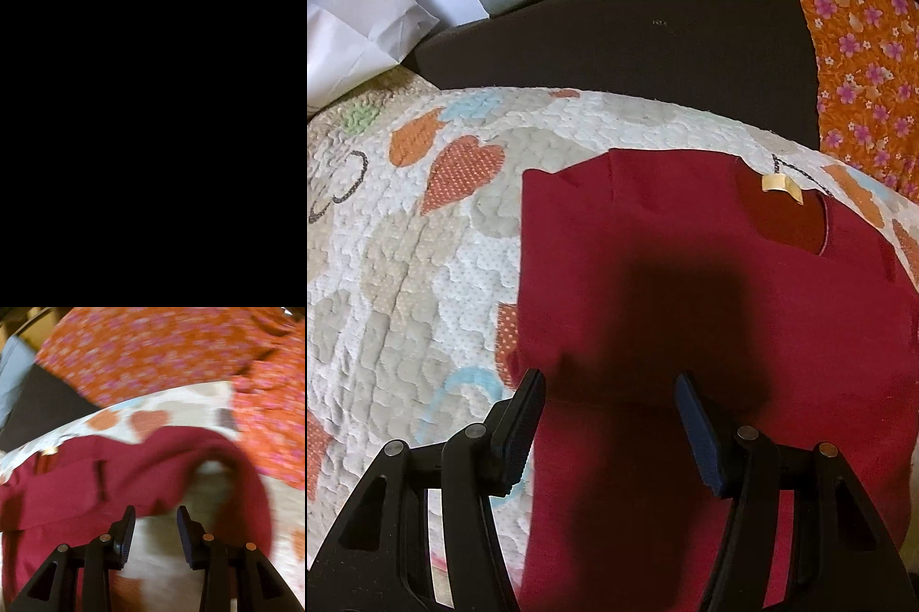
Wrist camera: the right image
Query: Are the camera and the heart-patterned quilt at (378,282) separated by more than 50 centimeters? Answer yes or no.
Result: no
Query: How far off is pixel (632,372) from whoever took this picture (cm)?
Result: I'd say 16.2 centimeters.
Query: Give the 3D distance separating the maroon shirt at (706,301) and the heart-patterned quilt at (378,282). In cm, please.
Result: About 26.2 centimeters.
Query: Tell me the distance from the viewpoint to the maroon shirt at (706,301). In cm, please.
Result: Depth: 17.7 centimeters.
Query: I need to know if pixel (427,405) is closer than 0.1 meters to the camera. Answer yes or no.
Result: no
